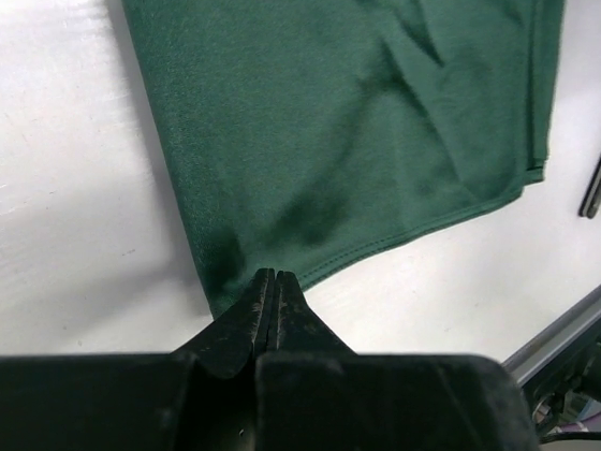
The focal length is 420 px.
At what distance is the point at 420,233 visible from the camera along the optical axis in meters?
0.232

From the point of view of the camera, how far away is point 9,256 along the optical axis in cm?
13.1

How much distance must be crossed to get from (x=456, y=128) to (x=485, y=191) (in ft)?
0.165

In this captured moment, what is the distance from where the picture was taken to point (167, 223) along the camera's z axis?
0.513ft

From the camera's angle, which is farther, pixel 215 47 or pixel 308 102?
pixel 308 102

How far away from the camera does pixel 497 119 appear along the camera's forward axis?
0.242 metres

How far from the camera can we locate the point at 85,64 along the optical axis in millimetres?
128

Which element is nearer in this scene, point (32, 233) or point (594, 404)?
point (32, 233)

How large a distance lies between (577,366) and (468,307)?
0.216 meters

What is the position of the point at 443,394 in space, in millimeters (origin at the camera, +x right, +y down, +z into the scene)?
(11, 13, 32)

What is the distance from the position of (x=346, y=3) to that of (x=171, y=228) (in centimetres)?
11.3

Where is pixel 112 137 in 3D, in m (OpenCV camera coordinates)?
(-0.062, -0.029, 0.138)

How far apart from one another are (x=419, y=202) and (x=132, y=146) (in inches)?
5.82

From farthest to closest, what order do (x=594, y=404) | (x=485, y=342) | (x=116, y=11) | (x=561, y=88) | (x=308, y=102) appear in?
1. (x=594, y=404)
2. (x=485, y=342)
3. (x=561, y=88)
4. (x=308, y=102)
5. (x=116, y=11)

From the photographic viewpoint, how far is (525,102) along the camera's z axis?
251 millimetres

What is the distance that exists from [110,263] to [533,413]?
1.380ft

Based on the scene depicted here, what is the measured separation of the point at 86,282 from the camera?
146mm

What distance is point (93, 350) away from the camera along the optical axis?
0.507 ft

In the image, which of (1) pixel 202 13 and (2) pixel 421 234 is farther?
(2) pixel 421 234

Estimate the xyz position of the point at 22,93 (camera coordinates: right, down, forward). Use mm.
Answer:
(-82, -39, 121)

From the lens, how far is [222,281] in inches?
6.78

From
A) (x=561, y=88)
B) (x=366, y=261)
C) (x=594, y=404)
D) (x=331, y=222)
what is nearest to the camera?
(x=331, y=222)

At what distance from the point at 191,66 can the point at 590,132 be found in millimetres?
300
